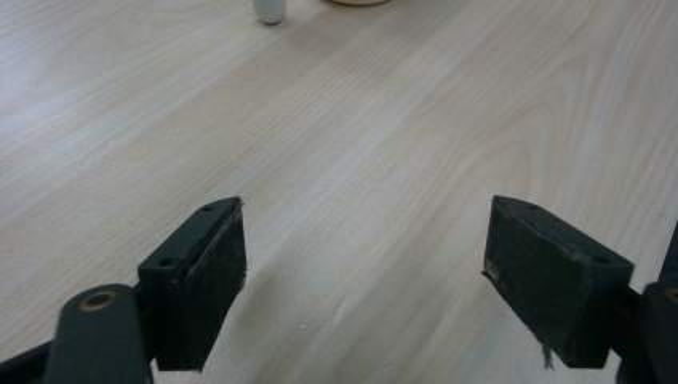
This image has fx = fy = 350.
### Depth to the spot at pixel column 658, row 80, please. (Unit: cm) Format: JSON
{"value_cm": 17.5}

### Of the two, the spot at pixel column 362, row 180 and the spot at pixel column 290, row 330, which one is farther back? Format: JSON
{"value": "spot at pixel column 362, row 180"}

### Length of the straight line joining the spot at pixel column 290, row 330 and the spot at pixel column 658, row 80 in cm? Format: JSON
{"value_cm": 21.4}

